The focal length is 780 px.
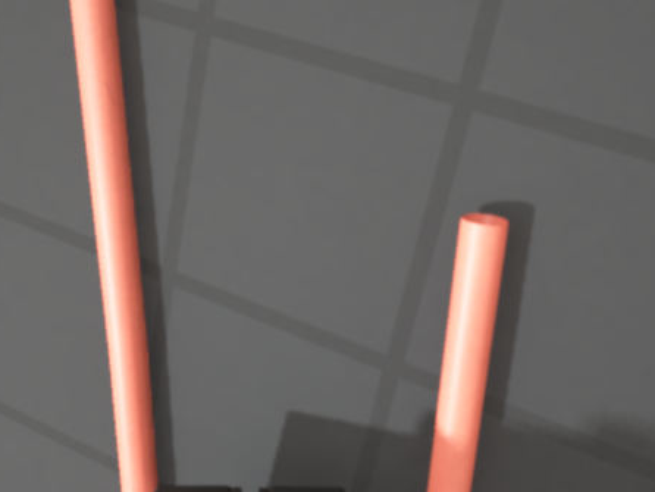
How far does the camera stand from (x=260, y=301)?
0.341 ft

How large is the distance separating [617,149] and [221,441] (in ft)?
0.222

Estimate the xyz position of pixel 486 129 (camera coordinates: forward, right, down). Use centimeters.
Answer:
(8.6, 1.8, -1.3)

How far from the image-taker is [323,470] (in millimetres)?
106

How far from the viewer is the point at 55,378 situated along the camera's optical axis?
0.405ft

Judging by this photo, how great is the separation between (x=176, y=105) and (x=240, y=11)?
0.050ft

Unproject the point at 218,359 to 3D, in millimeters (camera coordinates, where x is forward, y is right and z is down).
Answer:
(109, -15, 16)

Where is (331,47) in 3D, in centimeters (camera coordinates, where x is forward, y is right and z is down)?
(9.2, 0.0, -2.3)

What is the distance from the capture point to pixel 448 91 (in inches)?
3.42

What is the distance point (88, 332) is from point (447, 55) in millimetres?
68

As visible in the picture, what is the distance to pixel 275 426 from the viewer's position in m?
0.108

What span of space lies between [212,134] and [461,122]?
0.033 metres

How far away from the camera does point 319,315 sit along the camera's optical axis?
0.330 ft

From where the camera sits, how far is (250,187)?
10.0cm

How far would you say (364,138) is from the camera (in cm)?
9.2

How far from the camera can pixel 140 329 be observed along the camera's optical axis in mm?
110
